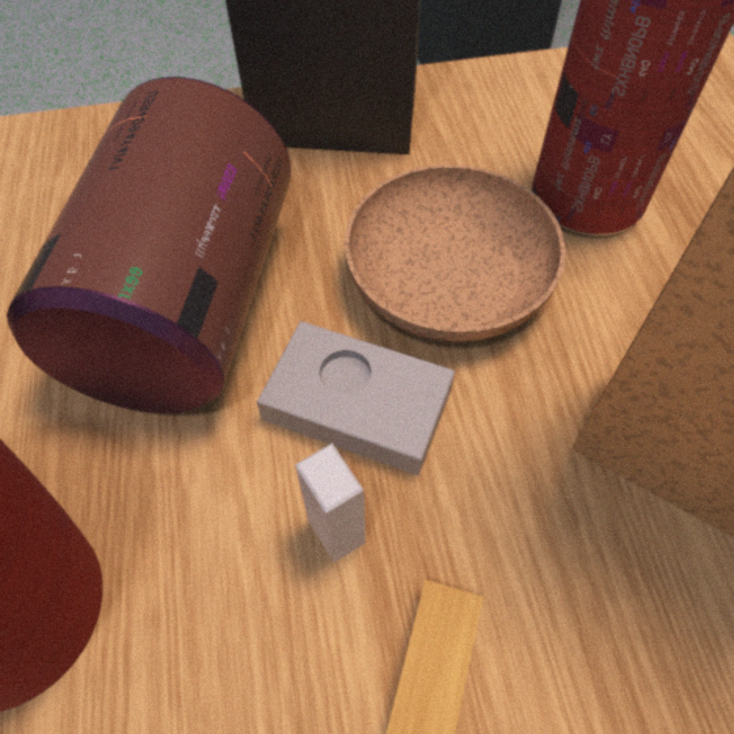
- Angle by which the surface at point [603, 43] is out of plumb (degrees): 0
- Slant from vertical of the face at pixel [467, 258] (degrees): 90
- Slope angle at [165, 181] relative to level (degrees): 15
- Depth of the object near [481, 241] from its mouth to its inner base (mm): 19
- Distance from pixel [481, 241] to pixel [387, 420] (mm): 105
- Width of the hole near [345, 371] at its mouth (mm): 20
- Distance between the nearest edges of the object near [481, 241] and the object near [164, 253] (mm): 28
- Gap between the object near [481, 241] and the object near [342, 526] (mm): 69
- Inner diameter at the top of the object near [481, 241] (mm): 86
